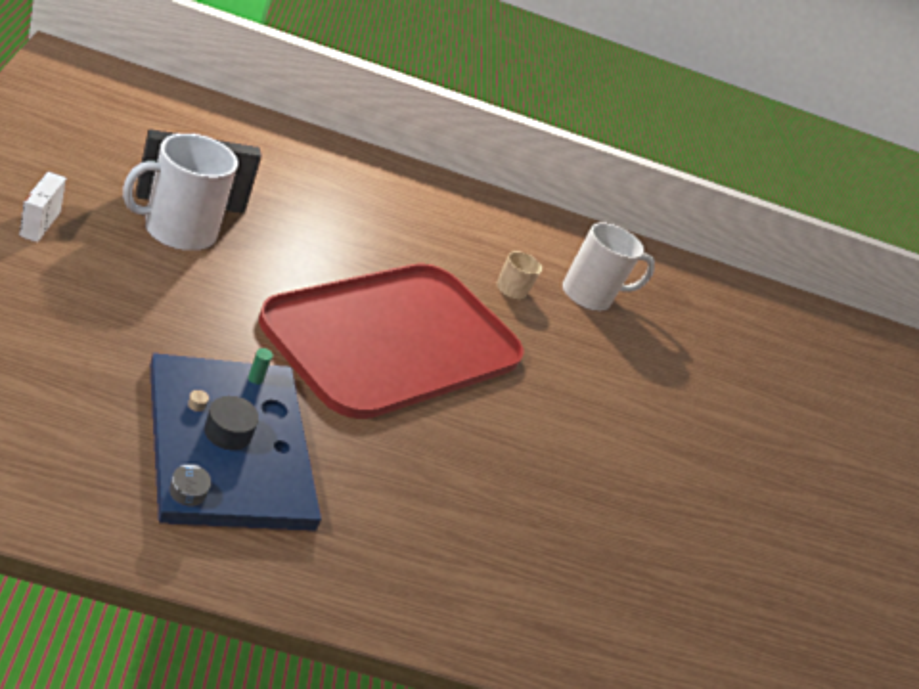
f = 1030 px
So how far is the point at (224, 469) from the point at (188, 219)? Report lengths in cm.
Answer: 36.2
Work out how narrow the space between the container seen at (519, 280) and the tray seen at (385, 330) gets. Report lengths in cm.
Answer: 6.4
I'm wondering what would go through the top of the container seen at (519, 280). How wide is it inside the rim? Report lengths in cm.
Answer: 4.5
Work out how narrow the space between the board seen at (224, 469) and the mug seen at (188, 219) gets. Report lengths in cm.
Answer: 20.8
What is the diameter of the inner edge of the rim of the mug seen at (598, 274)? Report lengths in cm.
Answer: 7.1
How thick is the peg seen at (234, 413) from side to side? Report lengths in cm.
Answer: 4.8
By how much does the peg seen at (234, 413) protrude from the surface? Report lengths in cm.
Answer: 2.6
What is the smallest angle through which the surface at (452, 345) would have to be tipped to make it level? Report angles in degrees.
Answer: 0
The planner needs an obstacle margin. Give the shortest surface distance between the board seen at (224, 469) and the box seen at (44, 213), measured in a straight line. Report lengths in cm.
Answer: 21.8
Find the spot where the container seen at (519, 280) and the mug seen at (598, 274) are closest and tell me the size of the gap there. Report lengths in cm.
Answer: 6.3
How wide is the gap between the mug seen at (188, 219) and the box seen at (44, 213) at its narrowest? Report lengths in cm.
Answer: 6.5
